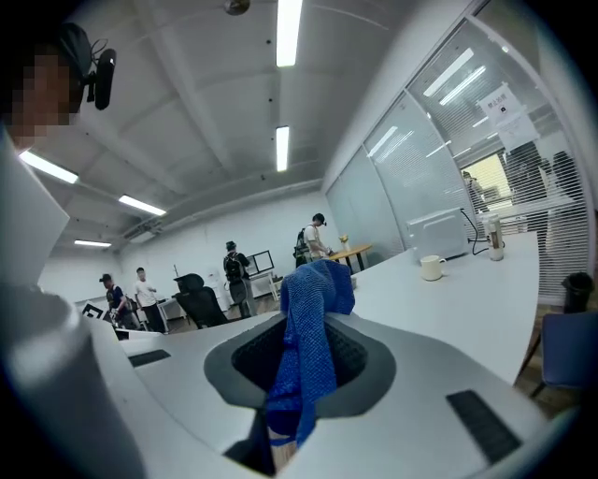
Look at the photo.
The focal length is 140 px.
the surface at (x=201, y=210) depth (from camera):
11ft.
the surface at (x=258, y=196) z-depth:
12ft.
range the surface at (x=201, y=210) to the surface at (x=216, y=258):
5ft.
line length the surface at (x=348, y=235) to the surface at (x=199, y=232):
14ft.
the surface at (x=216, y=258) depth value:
12ft.
